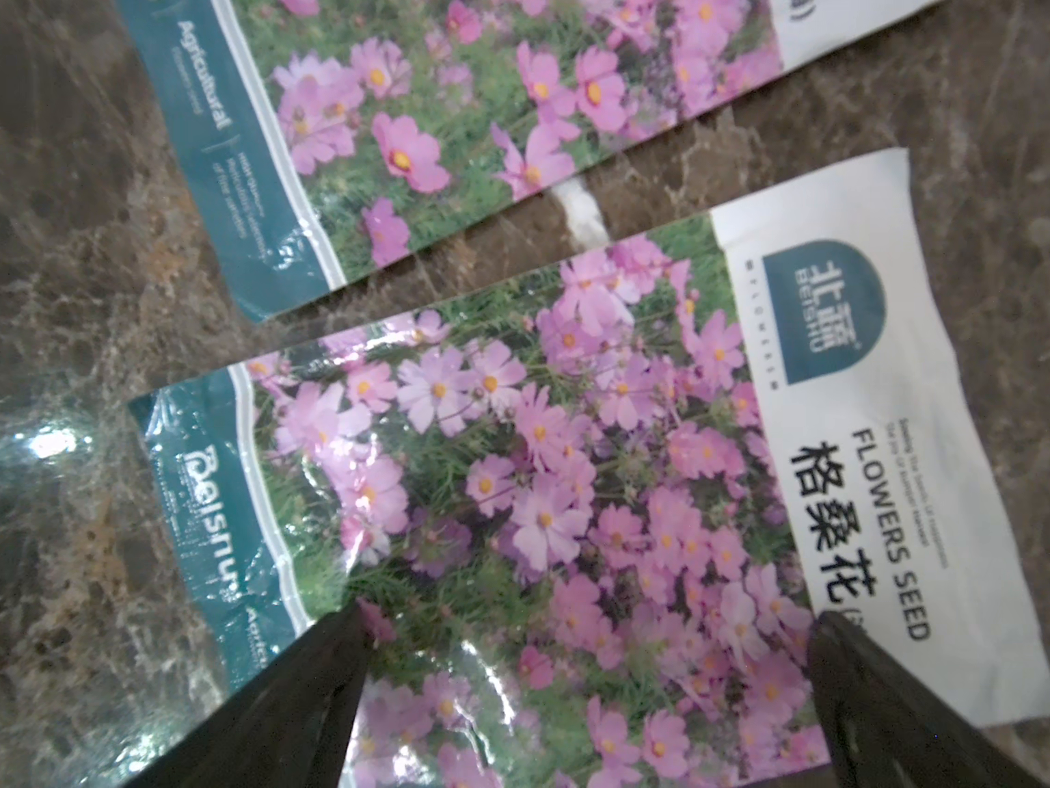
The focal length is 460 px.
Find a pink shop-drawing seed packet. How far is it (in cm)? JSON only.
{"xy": [651, 450], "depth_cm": 9.7}
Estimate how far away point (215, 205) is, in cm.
10.0
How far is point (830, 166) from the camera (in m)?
0.100
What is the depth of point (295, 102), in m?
0.098
